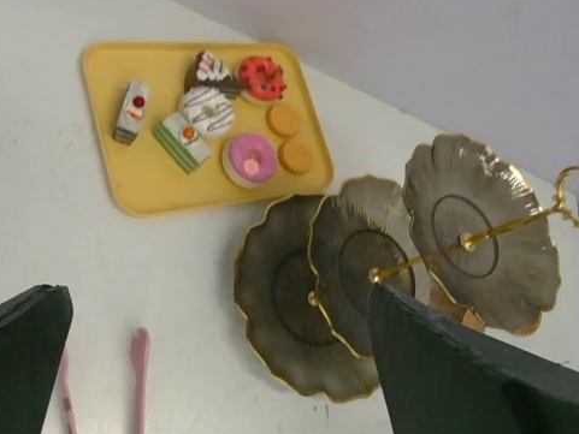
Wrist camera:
With sorted(objs, key=lambda o: -o.x), would the yellow tray seen at (154, 189) appear before or after a detection at the image's centre column? Answer: after
Which image direction, left or right, takes a centred tool toward the yellow tray seen at (154, 189)? Answer: left
